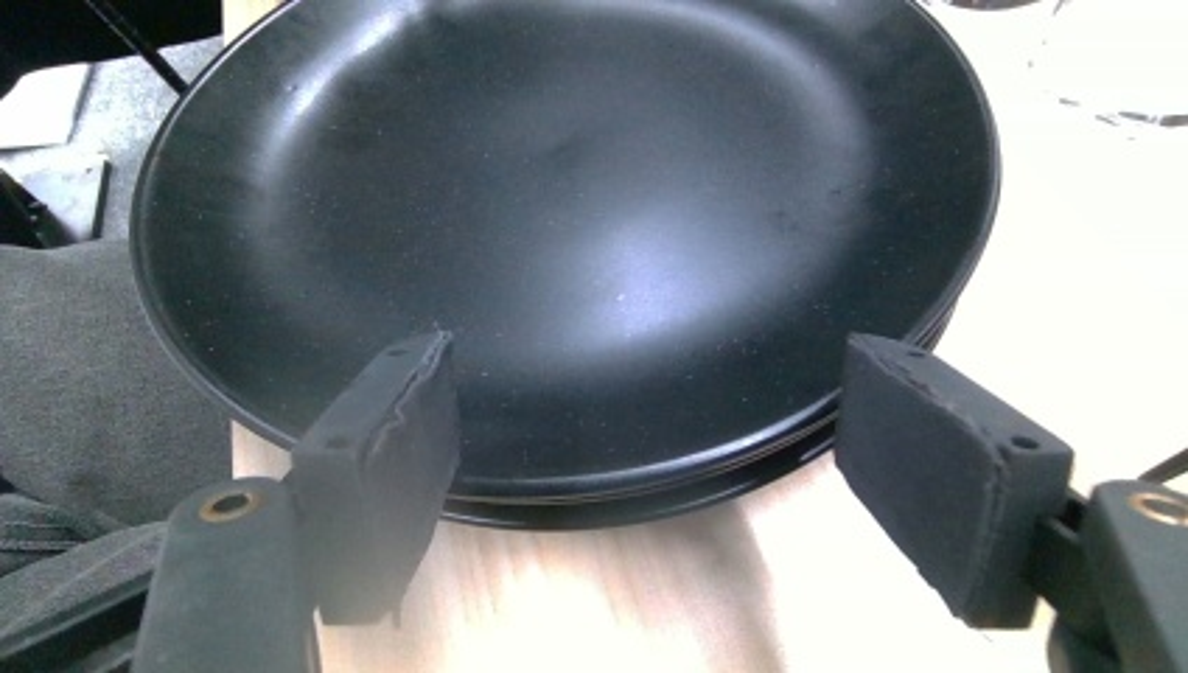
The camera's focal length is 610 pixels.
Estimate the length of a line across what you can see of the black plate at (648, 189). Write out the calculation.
Actual size ≈ 19.1 cm
Edge pixels: (135, 252), (976, 252)
Size in pixels = 976 - 135 = 841 px
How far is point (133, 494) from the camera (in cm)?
27.2
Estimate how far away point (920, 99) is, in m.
0.167
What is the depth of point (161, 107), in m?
1.335
